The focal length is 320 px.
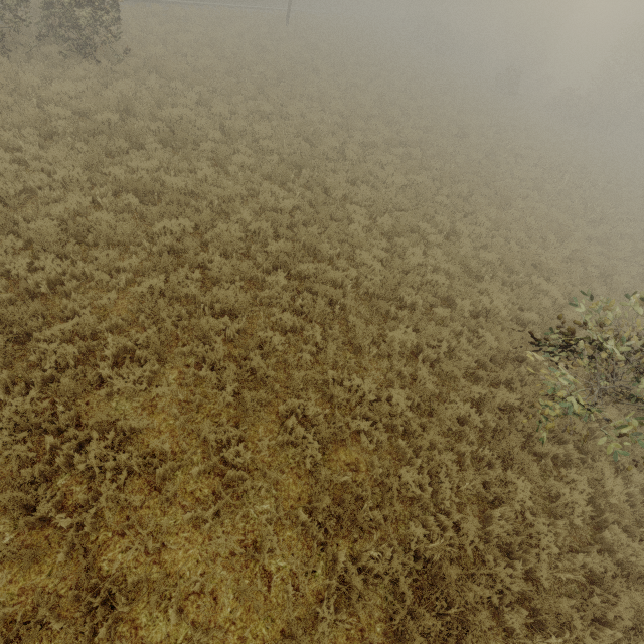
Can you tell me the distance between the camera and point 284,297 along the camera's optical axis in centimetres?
720

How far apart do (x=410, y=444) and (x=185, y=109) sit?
42.3 ft

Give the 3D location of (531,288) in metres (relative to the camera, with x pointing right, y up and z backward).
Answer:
(6.61, 1.06, -10.14)

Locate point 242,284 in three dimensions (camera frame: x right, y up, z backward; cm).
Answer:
(-176, 83, -707)

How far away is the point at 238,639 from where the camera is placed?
3.94 meters

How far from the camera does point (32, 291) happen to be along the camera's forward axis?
5883 millimetres

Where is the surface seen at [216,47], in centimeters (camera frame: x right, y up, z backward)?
(-552, 1440, -1691)

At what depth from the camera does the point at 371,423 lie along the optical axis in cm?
625

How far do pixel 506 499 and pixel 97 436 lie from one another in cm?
677

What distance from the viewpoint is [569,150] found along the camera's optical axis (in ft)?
84.4

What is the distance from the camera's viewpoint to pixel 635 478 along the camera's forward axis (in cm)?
668

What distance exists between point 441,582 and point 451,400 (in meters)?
3.44

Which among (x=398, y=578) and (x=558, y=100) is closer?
(x=398, y=578)

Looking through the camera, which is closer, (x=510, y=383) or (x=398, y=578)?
(x=398, y=578)

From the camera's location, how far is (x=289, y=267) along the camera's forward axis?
7.89m

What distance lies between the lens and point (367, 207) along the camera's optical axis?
37.1 feet

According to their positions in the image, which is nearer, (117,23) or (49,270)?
(49,270)

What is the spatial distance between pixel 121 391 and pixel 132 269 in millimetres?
2956

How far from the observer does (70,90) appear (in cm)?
1034

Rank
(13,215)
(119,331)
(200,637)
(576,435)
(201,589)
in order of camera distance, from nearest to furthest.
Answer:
(200,637), (201,589), (119,331), (13,215), (576,435)

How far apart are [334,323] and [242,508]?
4.11 m

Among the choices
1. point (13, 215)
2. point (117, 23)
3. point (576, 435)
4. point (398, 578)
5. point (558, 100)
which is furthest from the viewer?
point (558, 100)
